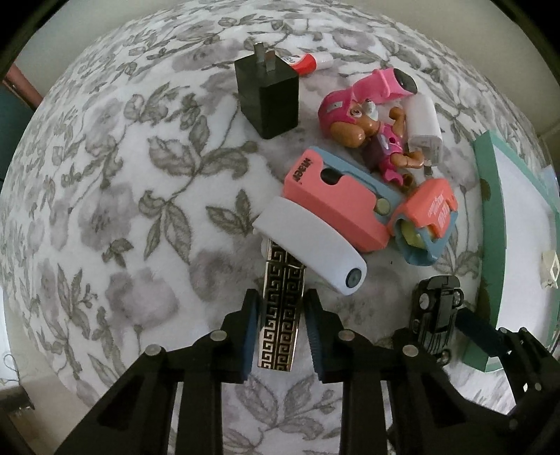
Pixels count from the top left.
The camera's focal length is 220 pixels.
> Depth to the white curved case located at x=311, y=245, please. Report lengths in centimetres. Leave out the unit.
8.7
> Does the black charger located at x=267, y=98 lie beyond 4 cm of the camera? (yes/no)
yes
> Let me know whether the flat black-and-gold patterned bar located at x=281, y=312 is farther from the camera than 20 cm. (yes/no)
no
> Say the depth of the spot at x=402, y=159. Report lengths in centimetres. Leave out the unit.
11.8
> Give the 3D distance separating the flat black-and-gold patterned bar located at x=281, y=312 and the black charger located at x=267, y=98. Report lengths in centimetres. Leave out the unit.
12.2
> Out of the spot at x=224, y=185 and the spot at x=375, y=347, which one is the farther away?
spot at x=224, y=185
